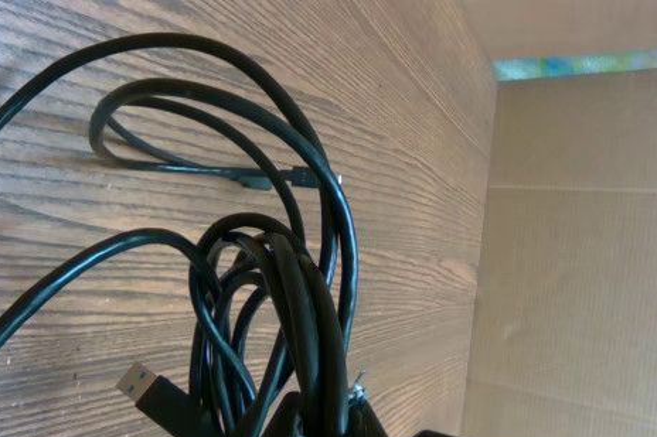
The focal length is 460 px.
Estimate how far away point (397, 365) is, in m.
0.573
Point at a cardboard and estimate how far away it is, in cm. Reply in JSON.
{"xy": [622, 376], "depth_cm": 78.3}
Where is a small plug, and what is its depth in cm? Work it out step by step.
Location: (166, 403)
Edge pixels: (160, 425), (184, 393)
Size in pixels = √((184 − 160)² + (425 − 393)²) = 40 px
True size ≈ 1.4 cm
Depth = focal length × true size ÷ size in pixels = 460 × 1.4 ÷ 40 = 16.1 cm
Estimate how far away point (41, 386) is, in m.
0.203
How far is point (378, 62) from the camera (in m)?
0.454
